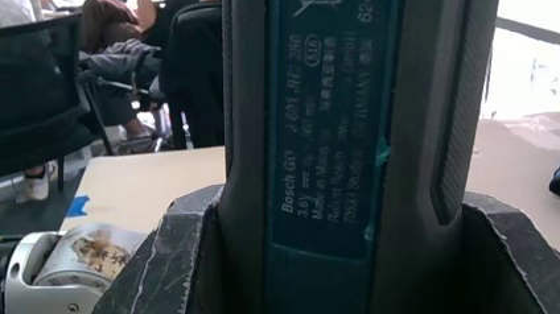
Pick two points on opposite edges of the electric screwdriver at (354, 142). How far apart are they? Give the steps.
Real size ≈ 3.2 cm
Edges: (228, 141), (472, 144)
Size in pixels = √((472 - 228)² + (144 - 141)²) = 244 px
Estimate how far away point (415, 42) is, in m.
0.06
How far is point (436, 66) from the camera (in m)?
0.06
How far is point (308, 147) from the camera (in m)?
0.06
